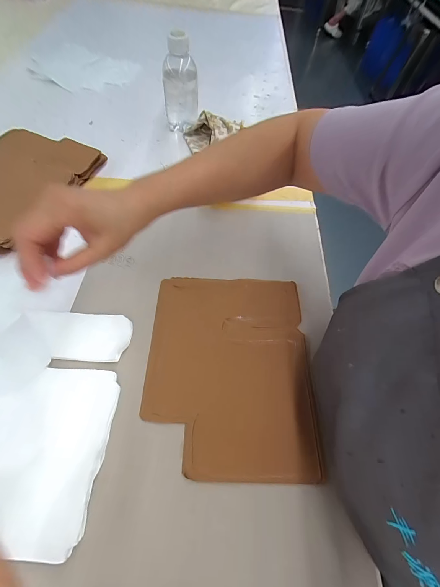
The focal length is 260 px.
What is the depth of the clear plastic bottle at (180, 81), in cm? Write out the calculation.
Endpoints: (180, 30), (180, 132)
Actual span ≈ 21.0 cm
Span in the image = 132 - 30 = 102 px
Depth = focal length × actual span / span in the image = 260 × 21.0 / 102 = 53.5 cm
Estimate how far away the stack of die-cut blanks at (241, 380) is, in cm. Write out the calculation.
Endpoints: (231, 280), (231, 482)
Actual span ≈ 26.0 cm
Span in the image = 482 - 280 = 202 px
Depth = focal length × actual span / span in the image = 260 × 26.0 / 202 = 33.5 cm
